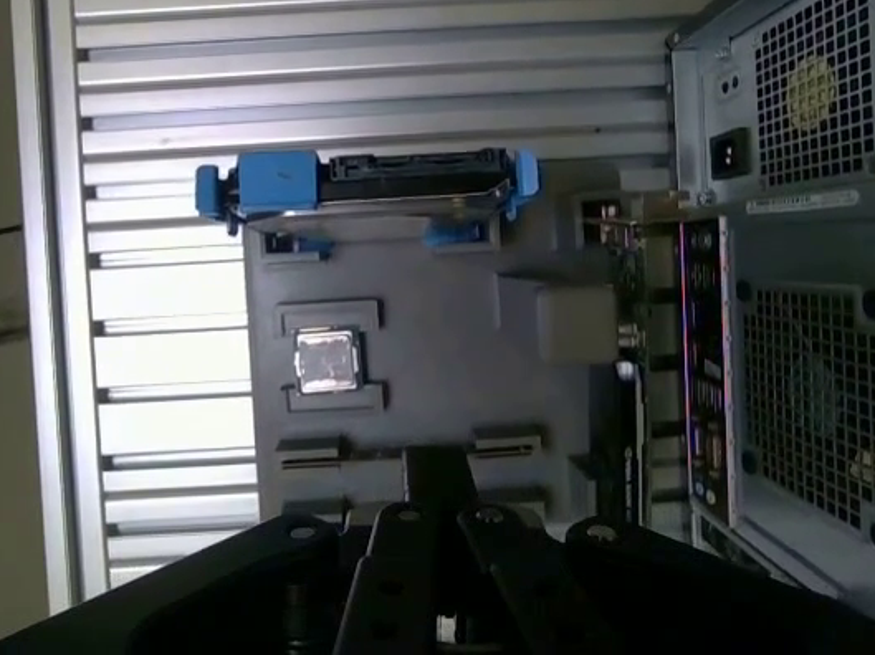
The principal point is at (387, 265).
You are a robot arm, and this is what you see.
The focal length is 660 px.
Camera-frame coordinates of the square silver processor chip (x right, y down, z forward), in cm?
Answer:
(-3.4, 4.9, 36.1)
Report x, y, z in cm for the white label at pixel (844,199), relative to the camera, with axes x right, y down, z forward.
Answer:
(16.8, -2.4, 23.9)
